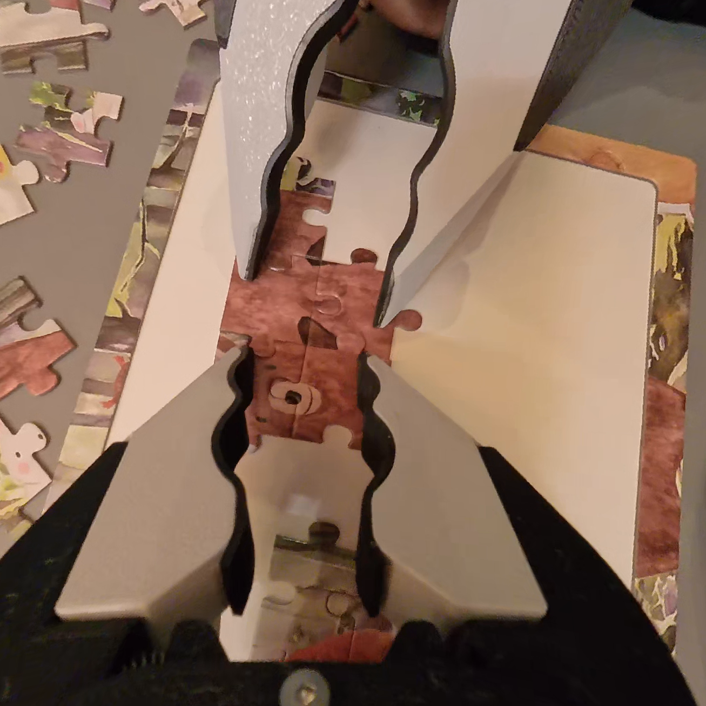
- Tell me which of the point at [575, 208] and the point at [241, 637] is more distant from the lens.
- I'd go with the point at [575, 208].
- Between the white puzzle board at pixel [524, 331] and the point at [113, 399], which is at greater depth?
- The white puzzle board at pixel [524, 331] sits farther back.
- The point at [410, 243] is how far from the camera?
- 13.7 cm, roughly.
- Out of the point at [132, 38] and the point at [260, 185], which is closer in?
- The point at [260, 185], it seems.
- Distance of the point at [177, 206] from camera < 13 cm? Return a boolean.
- false
- How long would a straight line from the point at [241, 637] to the white puzzle board at pixel [524, 331] be?
- They're about 14.8 cm apart.
